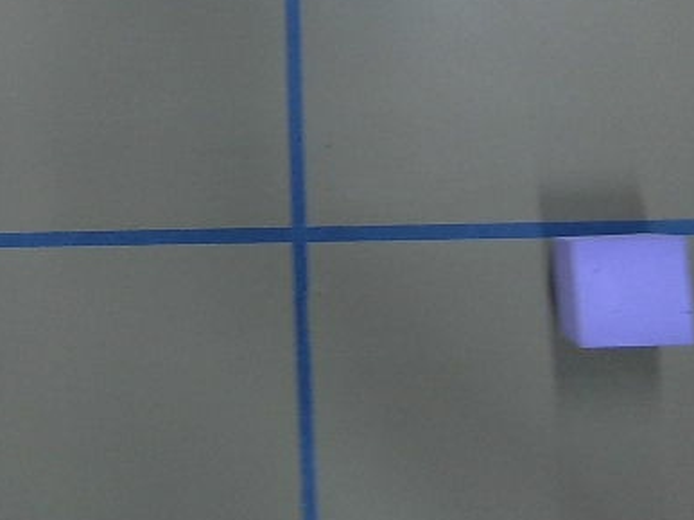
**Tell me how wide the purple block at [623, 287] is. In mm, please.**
My estimate is 75 millimetres.

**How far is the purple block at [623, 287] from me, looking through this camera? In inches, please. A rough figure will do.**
18 inches.

